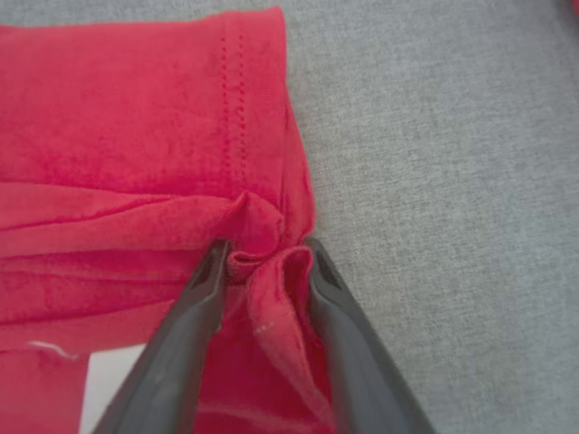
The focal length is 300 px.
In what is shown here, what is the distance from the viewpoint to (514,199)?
106 millimetres

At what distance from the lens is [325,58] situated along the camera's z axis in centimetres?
11.3

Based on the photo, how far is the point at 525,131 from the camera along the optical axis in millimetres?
111

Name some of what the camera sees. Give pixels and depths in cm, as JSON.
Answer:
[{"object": "red garment", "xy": [100, 120], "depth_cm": 10.0}]

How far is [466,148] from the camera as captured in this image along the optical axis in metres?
0.109

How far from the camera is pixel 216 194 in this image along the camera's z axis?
101 millimetres

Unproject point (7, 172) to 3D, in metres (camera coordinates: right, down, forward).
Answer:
(-0.097, -0.016, 0.096)

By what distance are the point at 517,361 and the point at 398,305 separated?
0.046 metres

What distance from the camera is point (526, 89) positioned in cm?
11.4

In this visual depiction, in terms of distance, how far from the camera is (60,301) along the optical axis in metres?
0.094

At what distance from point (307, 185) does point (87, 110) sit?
0.080m

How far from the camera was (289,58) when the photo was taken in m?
0.112

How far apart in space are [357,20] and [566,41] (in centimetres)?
8.3

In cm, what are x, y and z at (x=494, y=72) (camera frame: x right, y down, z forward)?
(7.5, -5.3, 11.5)

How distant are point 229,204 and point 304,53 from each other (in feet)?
0.205

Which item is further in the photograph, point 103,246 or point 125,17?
point 125,17
